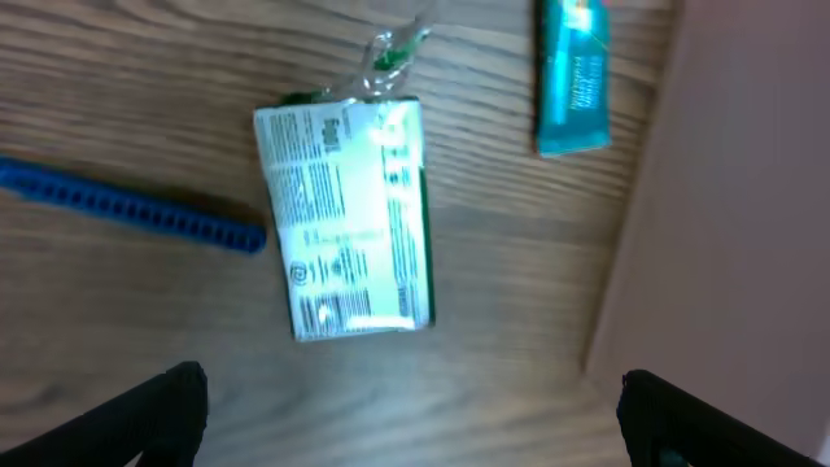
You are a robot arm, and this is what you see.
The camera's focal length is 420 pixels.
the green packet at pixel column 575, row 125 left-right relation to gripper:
right
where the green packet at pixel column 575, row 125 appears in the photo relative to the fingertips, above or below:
above
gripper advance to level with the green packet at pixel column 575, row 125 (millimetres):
105
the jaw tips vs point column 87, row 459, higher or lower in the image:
higher
